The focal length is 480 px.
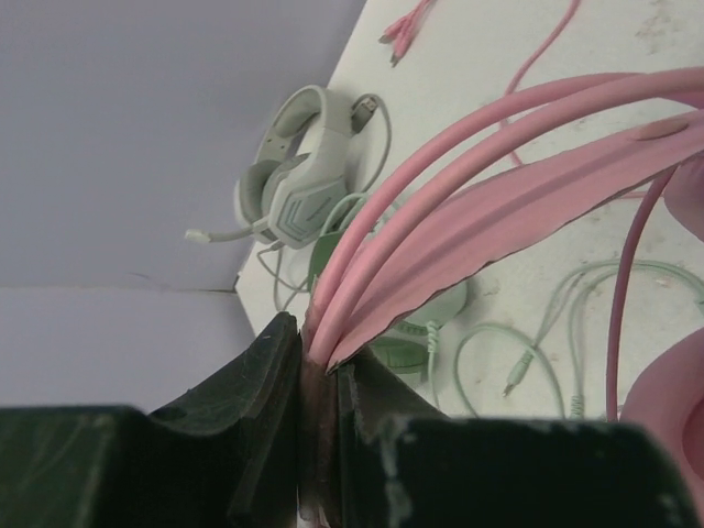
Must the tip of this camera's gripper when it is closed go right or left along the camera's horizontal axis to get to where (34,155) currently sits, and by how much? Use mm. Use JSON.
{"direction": "left", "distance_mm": 369}

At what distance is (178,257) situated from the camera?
75.8cm

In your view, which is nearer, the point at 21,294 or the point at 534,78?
the point at 534,78

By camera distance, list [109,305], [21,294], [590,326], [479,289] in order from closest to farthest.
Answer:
[590,326] < [479,289] < [21,294] < [109,305]

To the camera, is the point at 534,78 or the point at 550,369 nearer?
the point at 550,369

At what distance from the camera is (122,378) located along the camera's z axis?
2.076 feet

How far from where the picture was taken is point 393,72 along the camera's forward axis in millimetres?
548

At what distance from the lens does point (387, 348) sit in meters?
0.430

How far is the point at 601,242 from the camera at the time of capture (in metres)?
0.355

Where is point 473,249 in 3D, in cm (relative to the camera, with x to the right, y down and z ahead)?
(2.7, -0.3, 10.6)

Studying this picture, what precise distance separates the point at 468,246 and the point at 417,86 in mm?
453

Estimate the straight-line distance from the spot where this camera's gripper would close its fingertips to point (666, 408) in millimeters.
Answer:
124

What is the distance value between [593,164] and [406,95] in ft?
1.484

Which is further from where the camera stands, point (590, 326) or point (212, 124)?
point (212, 124)

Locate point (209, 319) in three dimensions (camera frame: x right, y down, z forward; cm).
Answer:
(-23.9, 9.3, 78.8)

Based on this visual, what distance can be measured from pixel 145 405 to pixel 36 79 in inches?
16.22

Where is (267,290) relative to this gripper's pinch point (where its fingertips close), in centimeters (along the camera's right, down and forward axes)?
(-12.2, 2.3, 59.4)

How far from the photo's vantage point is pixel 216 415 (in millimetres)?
72

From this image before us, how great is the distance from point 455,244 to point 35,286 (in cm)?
74.2

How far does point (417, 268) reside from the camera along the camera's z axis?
0.109 metres

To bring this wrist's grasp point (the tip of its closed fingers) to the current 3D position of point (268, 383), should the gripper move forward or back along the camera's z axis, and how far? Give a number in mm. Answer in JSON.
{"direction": "back", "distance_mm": 60}

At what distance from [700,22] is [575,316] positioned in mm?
211

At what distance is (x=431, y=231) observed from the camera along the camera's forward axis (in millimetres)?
111

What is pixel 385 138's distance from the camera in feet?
1.807

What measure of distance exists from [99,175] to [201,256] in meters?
0.217

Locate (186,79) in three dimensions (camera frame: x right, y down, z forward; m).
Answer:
(-0.203, -0.226, 0.577)

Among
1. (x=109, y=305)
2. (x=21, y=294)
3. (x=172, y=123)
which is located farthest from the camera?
(x=109, y=305)
